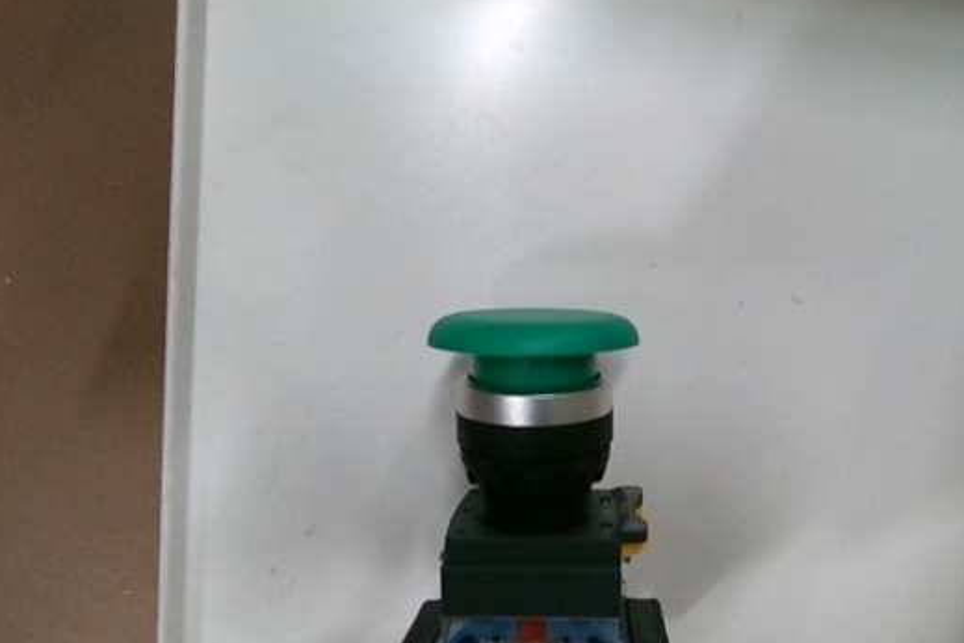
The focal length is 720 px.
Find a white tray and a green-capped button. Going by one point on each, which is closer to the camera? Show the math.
White tray: at (862, 170), depth ≈ 15.8 cm
Green-capped button: at (528, 348), depth ≈ 12.3 cm
Compare the depths: 12.3 < 15.8
Closer: green-capped button
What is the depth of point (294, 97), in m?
0.150
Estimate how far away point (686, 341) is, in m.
0.165
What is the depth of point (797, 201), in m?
0.159
